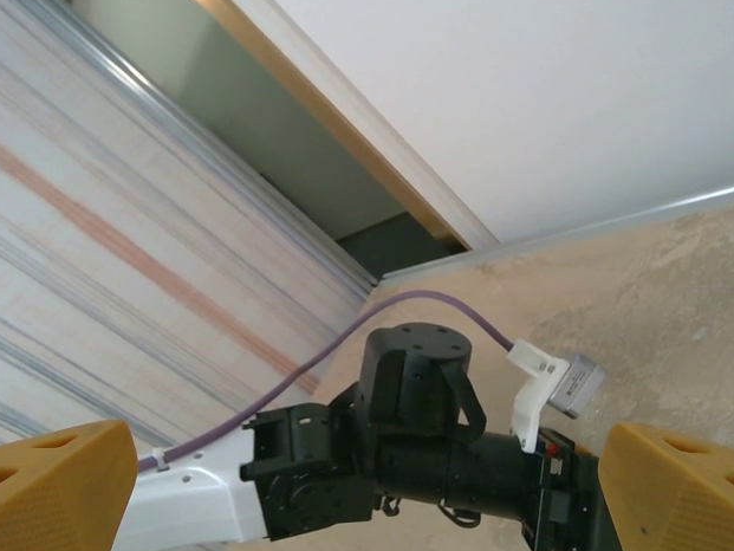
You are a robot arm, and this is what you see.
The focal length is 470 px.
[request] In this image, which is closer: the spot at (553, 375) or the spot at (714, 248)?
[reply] The spot at (553, 375)
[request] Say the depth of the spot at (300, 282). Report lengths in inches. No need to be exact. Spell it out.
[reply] Thirty-eight inches
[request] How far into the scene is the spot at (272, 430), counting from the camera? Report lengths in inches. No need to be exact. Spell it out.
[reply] Thirteen inches
